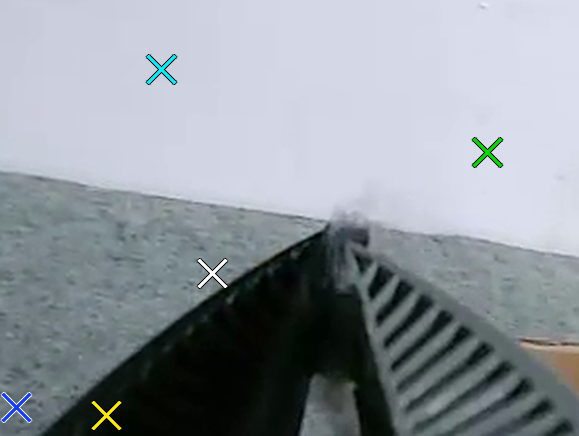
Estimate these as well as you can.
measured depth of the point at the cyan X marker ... 19.1 inches
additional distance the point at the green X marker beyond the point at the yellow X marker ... 19.0 inches
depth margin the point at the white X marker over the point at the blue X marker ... 4.9 inches
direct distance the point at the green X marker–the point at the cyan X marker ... 9.0 inches
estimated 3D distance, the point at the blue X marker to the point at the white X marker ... 5.7 inches
